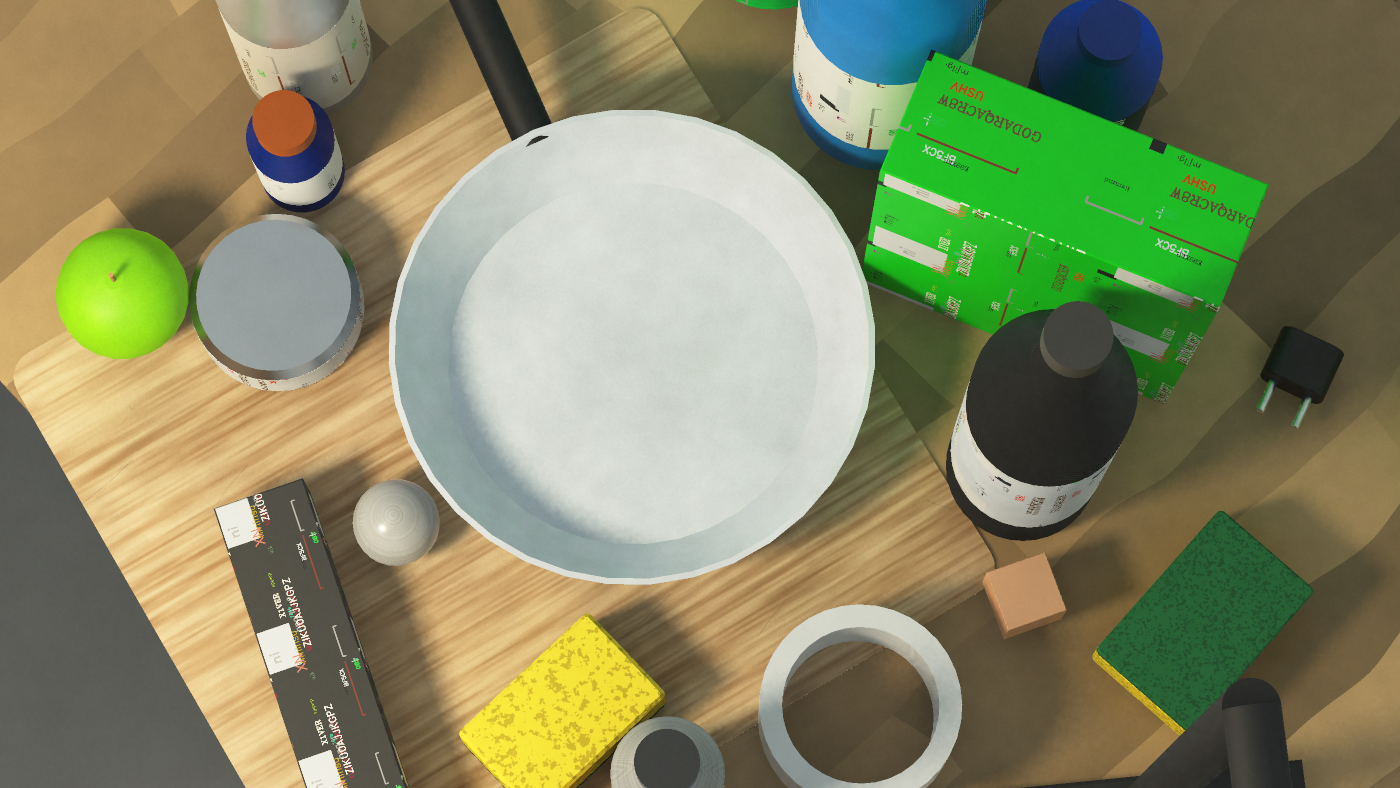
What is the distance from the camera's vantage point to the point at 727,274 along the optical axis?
78.78 inches

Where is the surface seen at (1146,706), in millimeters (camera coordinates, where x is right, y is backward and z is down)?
(221, -1959, 154)

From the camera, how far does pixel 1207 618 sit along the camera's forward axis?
1941mm

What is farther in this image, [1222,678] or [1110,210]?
[1222,678]

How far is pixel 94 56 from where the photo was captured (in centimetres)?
202.9

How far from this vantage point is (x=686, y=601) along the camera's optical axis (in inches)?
77.61

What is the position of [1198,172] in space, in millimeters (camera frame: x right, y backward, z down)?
(226, -1793, -100)

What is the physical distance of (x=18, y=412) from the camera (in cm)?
281.1

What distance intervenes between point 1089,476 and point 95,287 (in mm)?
497

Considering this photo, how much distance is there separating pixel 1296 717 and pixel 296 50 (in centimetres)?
59.0

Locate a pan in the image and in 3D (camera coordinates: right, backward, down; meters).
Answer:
(627, 337), at (-0.036, -1.994, -0.028)

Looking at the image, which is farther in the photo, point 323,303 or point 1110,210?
point 323,303

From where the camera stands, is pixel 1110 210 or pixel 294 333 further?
pixel 294 333

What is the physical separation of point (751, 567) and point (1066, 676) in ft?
0.542

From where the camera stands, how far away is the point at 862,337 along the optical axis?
1.958m

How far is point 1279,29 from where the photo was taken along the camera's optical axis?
2033 mm

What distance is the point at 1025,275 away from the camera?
1.864 metres

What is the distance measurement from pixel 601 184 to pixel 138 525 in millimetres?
289
